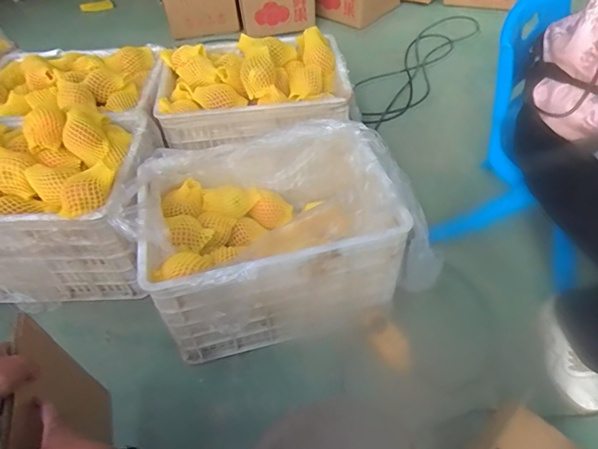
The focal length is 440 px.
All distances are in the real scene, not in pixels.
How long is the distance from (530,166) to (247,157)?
542mm

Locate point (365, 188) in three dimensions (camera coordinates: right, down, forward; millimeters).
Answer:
(136, -74, 903)

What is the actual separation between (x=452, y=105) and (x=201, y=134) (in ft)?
2.581

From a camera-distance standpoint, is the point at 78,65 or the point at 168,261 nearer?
the point at 168,261

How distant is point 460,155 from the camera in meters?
1.291

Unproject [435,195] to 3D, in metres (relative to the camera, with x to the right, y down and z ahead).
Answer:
(0.403, -0.087, 1.298)

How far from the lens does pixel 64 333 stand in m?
0.980

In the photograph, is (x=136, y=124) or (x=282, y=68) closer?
(x=136, y=124)

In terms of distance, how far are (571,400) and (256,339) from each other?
1.982 ft

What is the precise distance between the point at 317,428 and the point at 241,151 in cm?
63.8

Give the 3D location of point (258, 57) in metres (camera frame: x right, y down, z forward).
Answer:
(-0.094, -0.390, 1.030)

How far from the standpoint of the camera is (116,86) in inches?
43.59

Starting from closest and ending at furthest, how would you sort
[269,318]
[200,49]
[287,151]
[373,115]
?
[269,318], [287,151], [200,49], [373,115]

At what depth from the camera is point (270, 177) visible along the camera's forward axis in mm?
1001

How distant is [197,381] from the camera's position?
90.2cm

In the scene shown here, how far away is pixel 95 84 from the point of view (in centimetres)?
111.7

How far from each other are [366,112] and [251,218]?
2.054ft

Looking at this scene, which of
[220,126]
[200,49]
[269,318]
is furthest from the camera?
[200,49]

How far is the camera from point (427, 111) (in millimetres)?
1388

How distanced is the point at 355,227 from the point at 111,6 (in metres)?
2.200

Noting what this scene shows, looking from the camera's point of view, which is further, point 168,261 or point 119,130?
point 119,130

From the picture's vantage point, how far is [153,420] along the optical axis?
87.4 centimetres

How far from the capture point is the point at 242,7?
1678 mm
